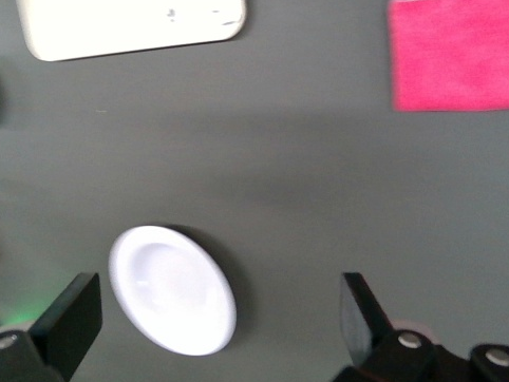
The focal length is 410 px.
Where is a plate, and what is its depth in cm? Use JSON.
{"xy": [171, 289], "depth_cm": 65.8}
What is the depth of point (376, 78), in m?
0.43
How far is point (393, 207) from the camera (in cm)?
46.1
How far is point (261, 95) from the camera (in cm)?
49.8
